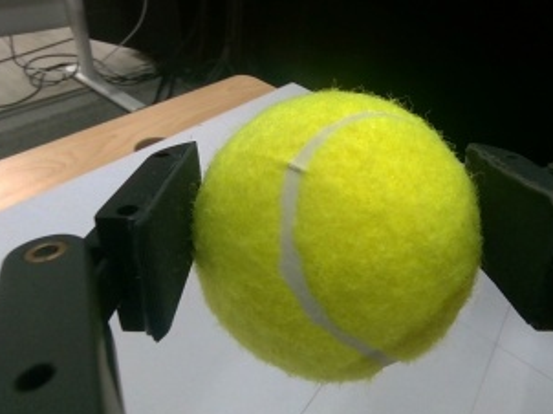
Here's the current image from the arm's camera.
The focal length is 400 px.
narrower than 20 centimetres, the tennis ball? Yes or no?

Yes

